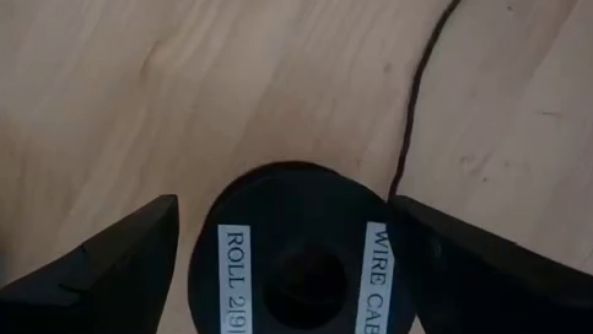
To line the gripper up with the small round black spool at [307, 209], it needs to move 0.007 metres to the right.
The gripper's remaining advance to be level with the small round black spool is 0.008 metres.
